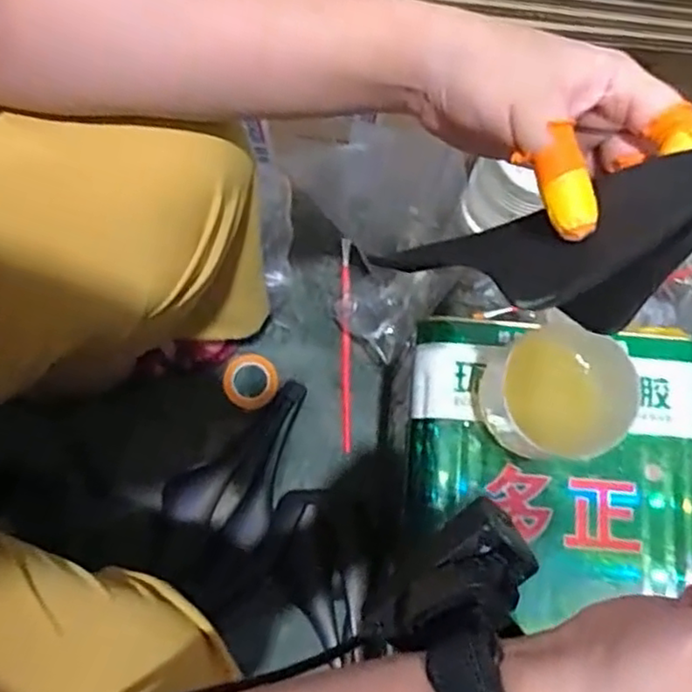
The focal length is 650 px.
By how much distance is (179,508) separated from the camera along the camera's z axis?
70.0 cm

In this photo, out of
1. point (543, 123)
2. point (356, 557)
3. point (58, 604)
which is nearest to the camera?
point (543, 123)

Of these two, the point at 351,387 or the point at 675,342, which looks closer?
the point at 675,342

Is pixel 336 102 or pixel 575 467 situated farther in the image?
pixel 575 467

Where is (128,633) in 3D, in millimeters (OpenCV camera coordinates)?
(-119, 158, 354)

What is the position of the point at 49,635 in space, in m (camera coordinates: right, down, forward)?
(-0.158, 0.154, 0.345)

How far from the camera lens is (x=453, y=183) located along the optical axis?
0.608m

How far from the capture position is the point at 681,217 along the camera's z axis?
0.811ft

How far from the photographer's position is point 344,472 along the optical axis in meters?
0.723

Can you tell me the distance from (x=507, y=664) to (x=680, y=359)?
384 mm

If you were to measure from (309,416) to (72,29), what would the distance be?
0.499m

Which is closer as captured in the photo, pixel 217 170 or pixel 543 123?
pixel 543 123

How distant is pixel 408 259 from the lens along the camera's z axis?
15.75 inches

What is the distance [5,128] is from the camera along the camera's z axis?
338 millimetres

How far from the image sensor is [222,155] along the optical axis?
0.364 meters

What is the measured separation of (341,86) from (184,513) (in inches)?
20.56

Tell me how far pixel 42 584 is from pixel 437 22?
14.50 inches

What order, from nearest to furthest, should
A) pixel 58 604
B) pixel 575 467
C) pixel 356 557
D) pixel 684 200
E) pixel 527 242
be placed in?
pixel 684 200 < pixel 527 242 < pixel 58 604 < pixel 575 467 < pixel 356 557

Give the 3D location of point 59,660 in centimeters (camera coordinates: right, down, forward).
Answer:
(-14.8, 16.3, 33.4)

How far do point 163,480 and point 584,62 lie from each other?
584 millimetres

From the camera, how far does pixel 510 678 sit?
21.2 cm

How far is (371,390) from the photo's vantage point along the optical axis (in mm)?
745

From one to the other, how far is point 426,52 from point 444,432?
0.952ft
